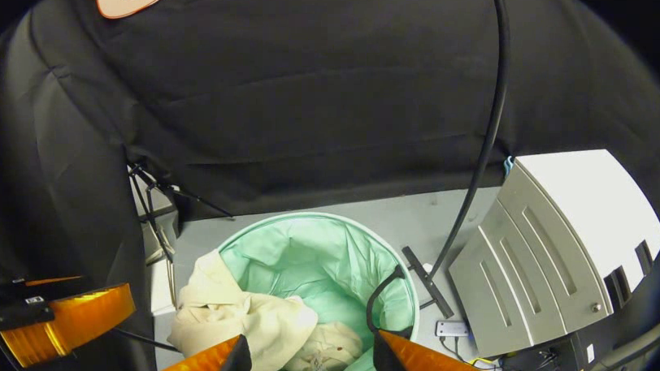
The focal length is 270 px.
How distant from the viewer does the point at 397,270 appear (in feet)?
1.32

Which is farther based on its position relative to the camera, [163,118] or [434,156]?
[434,156]

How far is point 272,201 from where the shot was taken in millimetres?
1076

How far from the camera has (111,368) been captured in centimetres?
34.4

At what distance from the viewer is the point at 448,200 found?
1.13 meters

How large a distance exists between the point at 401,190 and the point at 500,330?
0.77 metres

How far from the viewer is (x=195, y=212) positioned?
108.5 centimetres

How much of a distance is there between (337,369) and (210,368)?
0.54m

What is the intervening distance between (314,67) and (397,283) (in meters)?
0.68

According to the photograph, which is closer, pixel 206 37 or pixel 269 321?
pixel 269 321

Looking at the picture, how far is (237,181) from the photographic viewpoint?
0.96 m

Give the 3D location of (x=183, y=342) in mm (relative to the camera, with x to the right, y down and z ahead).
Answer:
(-266, 319, 337)

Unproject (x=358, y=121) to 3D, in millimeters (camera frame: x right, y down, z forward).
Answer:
(101, -251, 866)

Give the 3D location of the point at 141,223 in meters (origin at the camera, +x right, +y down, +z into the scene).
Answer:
(-0.806, 0.159, 0.896)

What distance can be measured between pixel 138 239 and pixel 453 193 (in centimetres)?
142.7

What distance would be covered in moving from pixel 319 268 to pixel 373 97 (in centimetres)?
62.9

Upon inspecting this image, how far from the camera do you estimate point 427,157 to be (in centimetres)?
102.0

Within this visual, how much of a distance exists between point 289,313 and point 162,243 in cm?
82.5

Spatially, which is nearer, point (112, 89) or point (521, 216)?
point (521, 216)

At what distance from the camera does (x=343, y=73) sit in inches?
28.78

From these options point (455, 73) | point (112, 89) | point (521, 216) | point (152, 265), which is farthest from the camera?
point (152, 265)

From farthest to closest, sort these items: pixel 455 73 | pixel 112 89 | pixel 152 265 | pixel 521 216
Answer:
pixel 152 265 > pixel 455 73 > pixel 112 89 > pixel 521 216

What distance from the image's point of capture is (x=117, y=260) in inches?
27.48
